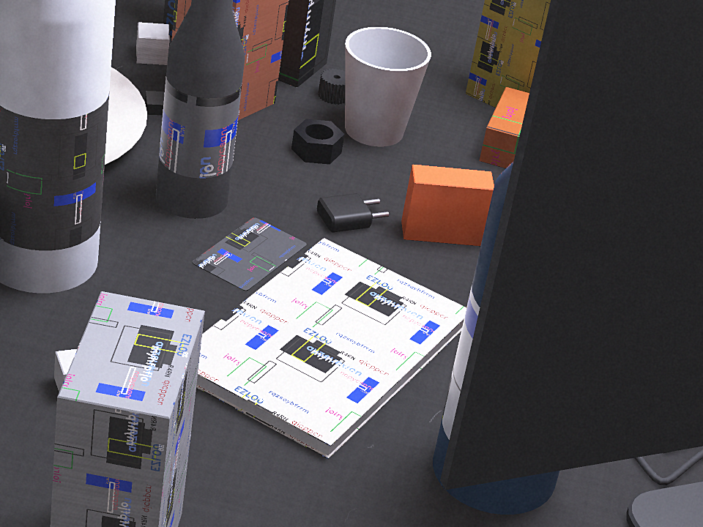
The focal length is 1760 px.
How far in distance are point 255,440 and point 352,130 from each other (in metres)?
0.416

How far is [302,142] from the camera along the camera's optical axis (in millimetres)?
1521

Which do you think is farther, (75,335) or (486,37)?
(486,37)

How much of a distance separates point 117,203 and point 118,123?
0.104m

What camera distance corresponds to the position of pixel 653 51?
2.847ft

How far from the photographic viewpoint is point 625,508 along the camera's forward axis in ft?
4.033

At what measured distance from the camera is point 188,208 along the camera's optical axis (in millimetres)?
1430

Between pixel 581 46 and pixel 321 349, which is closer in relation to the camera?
pixel 581 46

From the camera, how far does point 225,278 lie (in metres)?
1.376

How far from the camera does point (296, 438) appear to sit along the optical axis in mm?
1238

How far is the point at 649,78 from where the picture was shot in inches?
34.55

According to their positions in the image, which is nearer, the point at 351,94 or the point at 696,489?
the point at 696,489

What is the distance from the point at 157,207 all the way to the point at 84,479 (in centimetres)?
45.8

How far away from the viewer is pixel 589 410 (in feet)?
3.336

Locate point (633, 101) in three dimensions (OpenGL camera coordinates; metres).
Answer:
(0.141, 0.081, -0.883)

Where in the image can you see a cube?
[152,43]

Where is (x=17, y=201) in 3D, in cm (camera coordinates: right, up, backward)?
(-24.3, 4.5, -128.4)

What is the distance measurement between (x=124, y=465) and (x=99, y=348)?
0.229ft
